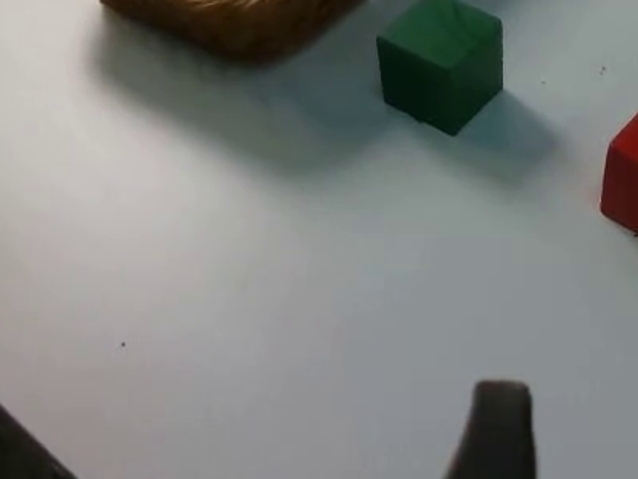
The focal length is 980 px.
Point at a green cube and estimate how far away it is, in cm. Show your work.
Pixel: (441, 52)
Edges: (415, 117), (465, 5)
Size in pixels = √((465 - 415)² + (117 - 5)²) = 123 px
Actual size ≈ 6.7 cm
Depth = focal length · actual size / size in pixels = 980 · 6.7 / 123 = 53.4 cm
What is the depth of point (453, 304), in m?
0.472
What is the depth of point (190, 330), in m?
0.465
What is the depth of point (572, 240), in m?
0.496
